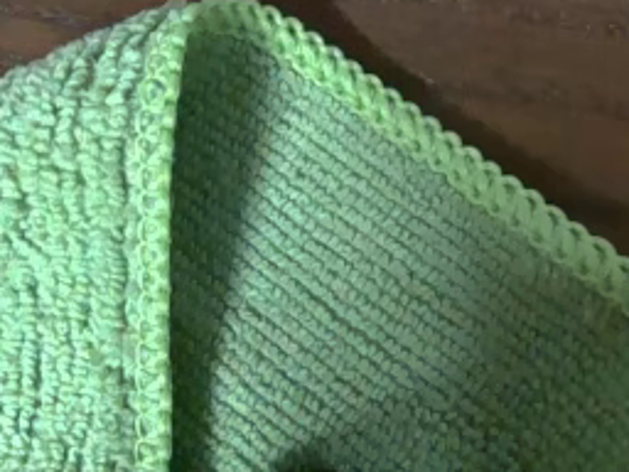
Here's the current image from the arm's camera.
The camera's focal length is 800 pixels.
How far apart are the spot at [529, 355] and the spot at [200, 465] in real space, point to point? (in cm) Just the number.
4.3

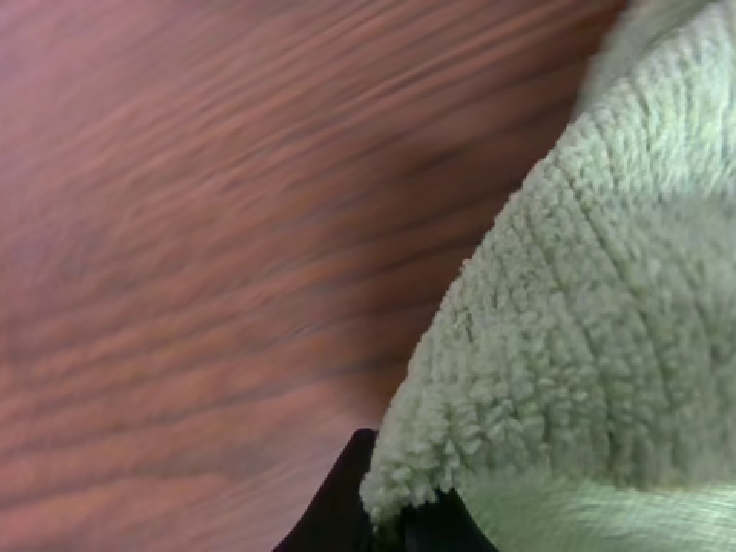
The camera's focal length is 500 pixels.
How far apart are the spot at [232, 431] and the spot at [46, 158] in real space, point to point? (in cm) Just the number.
12.4

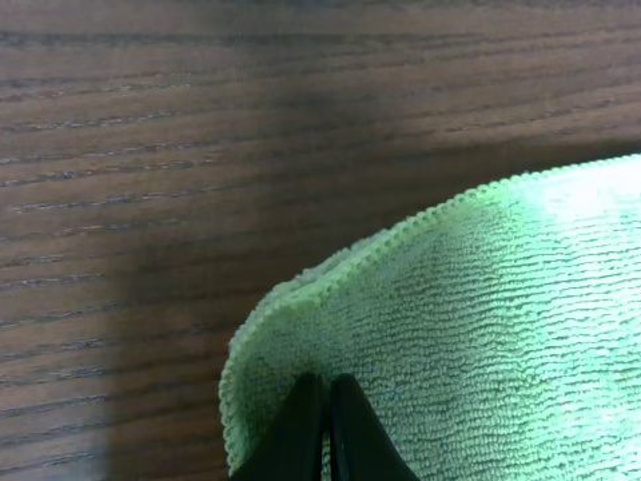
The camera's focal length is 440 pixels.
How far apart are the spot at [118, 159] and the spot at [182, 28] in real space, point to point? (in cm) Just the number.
3.7

